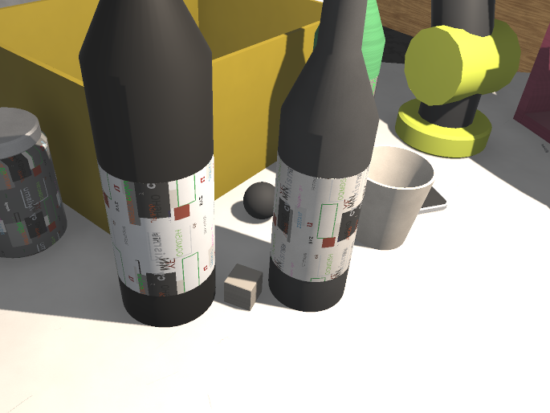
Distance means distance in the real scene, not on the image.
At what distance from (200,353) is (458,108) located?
490mm

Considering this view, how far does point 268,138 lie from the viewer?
634mm

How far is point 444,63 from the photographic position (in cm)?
64.5

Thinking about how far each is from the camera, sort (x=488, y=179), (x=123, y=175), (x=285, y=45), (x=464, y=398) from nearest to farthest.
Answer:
1. (x=123, y=175)
2. (x=464, y=398)
3. (x=285, y=45)
4. (x=488, y=179)

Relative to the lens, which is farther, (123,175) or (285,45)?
(285,45)

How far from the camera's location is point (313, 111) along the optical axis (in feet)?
1.155

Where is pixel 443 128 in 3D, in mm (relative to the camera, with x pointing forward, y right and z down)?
(703, 239, -110)

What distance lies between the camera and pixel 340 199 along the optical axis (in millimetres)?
389

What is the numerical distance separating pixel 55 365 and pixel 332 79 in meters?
0.313

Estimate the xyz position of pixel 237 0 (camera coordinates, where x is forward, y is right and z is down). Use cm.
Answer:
(78.2, -6.0, -32.6)

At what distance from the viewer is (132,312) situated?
442 millimetres

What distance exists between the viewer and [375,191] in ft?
1.605

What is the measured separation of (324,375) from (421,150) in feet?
1.343

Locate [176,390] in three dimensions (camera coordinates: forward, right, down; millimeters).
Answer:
(392, -78, 146)

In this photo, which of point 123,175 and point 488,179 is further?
point 488,179

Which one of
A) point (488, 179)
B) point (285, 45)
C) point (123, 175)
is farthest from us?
point (488, 179)

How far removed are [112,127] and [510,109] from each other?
0.743m

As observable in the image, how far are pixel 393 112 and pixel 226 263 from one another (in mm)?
445

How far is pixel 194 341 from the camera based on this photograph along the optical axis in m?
0.431

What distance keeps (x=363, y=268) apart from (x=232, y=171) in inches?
7.76

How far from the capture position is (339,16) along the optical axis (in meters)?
0.326

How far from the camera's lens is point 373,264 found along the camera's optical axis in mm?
522
